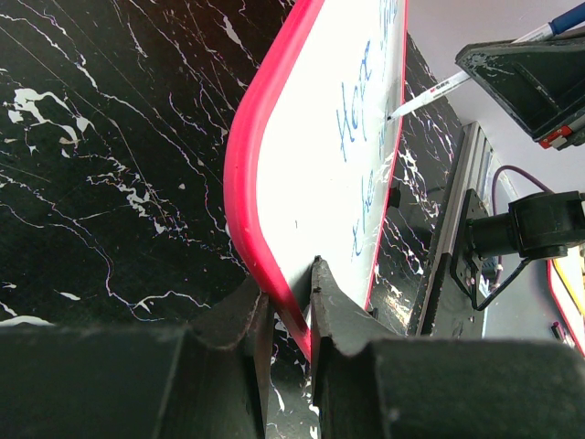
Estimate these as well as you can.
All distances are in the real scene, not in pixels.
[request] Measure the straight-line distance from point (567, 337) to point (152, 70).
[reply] 38.1 inches or so.
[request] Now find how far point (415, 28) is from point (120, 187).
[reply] Around 24.6 inches, point to point.
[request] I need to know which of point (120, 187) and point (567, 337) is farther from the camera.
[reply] Point (567, 337) is more distant.
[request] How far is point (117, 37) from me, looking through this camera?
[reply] Close to 10.0 inches.
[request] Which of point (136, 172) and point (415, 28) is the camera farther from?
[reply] Point (415, 28) is further away.
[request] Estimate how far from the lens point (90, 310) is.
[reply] 8.0 inches or so.
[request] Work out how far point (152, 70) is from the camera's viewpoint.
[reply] It's about 10.5 inches away.
